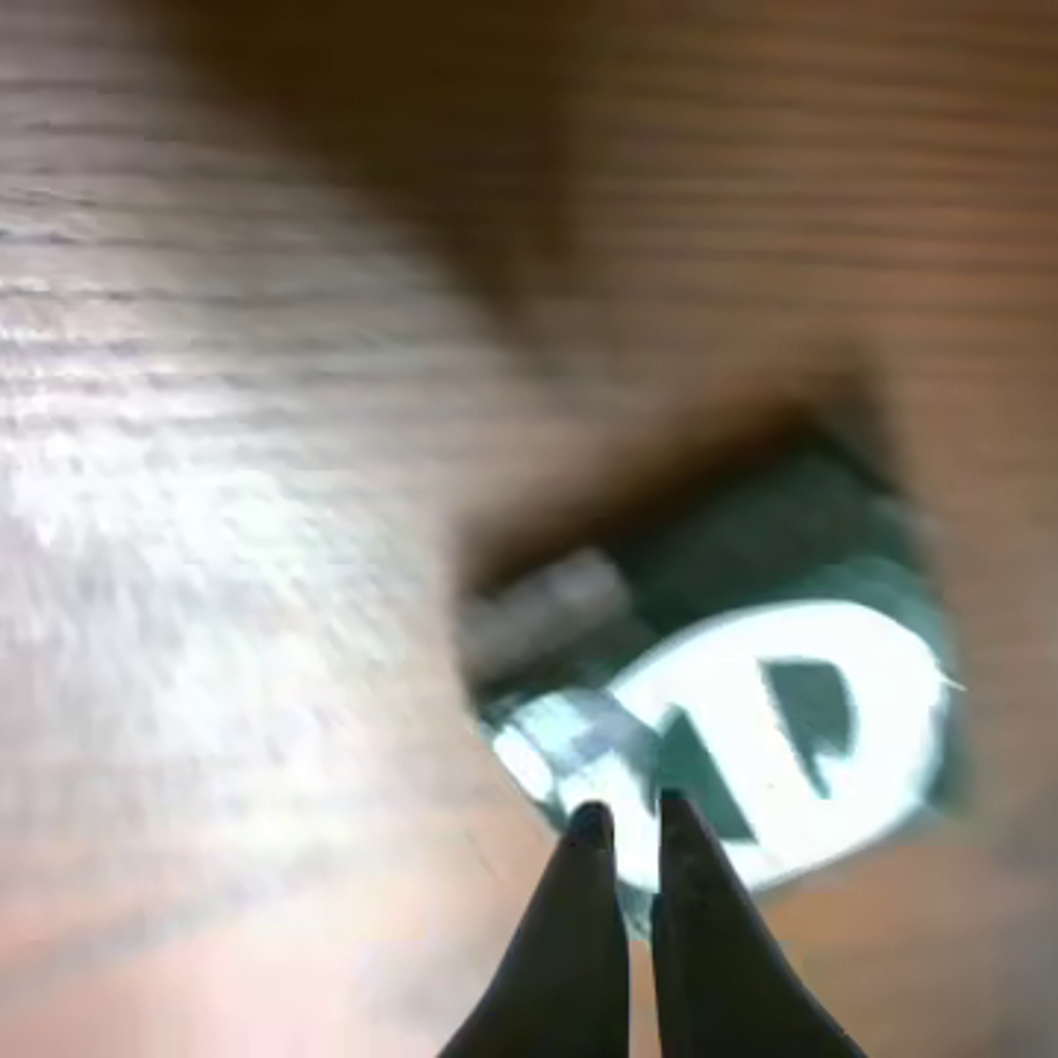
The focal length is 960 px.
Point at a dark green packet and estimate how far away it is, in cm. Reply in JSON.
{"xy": [709, 659], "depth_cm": 12.3}
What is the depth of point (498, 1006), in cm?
6.0
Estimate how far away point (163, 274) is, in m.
0.102
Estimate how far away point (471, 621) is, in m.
0.138
